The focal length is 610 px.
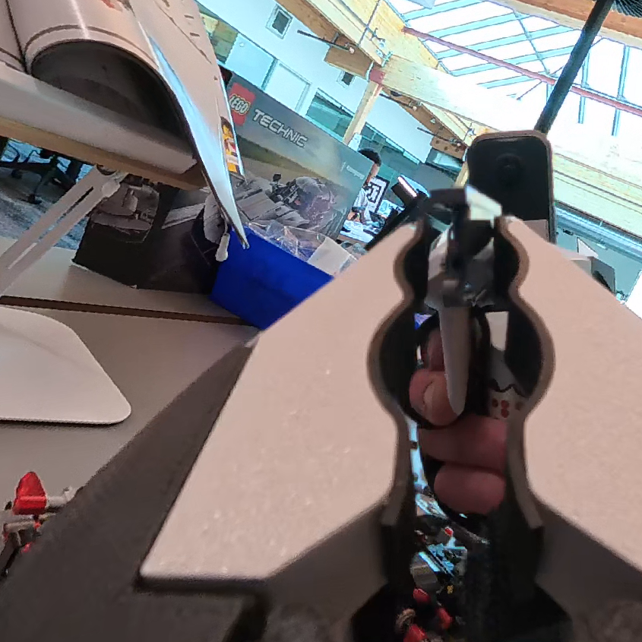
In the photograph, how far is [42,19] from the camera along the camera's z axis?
32.9cm

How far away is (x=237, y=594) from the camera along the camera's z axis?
0.220 ft

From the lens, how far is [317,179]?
90.6 cm

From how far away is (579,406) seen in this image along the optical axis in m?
0.078

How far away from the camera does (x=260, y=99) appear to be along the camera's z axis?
0.734 meters

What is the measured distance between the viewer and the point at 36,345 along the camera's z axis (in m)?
0.498

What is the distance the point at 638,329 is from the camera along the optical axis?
0.088 meters
